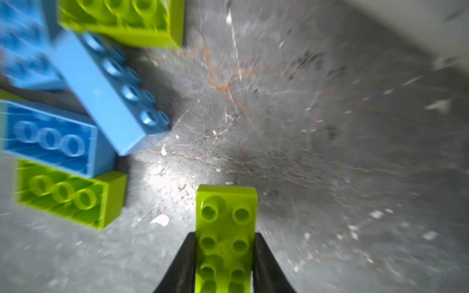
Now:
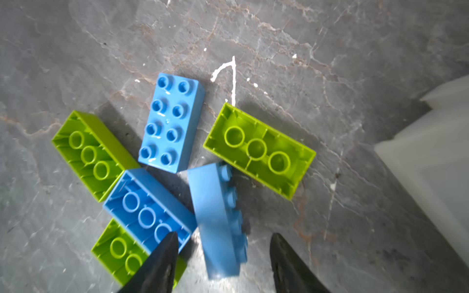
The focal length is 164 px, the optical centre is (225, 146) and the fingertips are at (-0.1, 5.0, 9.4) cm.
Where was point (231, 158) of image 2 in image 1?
[94, 22]
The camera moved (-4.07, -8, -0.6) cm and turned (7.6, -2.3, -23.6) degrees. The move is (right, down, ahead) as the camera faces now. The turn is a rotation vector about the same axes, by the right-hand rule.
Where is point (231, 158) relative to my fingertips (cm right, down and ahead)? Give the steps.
In image 1: (94, 22)
Lens distortion: small
Corrected for the turn = (94, 22) rotated by (-7.6, 2.3, 23.6) degrees = (165, 21)
Shift in y = 21 - 158 = -137 px
Pixels from centre = 21 - 146 = -125 px
Depth = (focal length × move down - pixels from centre × move ahead) / shift = (164 × (-8) - (-125) × (-0.6)) / (-137) = (-1312 - 75) / (-137) = -1387 / (-137) = 10.1 cm
Right of the camera = (x - centre x) × depth / focal length = (231 - 225) × 10.1 / 164 = 0.4 cm
Down from the camera = (y - centre y) × depth / focal length = (158 - 146) × 10.1 / 164 = 0.7 cm
Offset = (right, down, depth) - fingertips = (0.4, 0.7, 10.1) - (-0.1, 5.0, 9.4) = (0.5, -4.3, 0.7) cm
Between the fingers? no
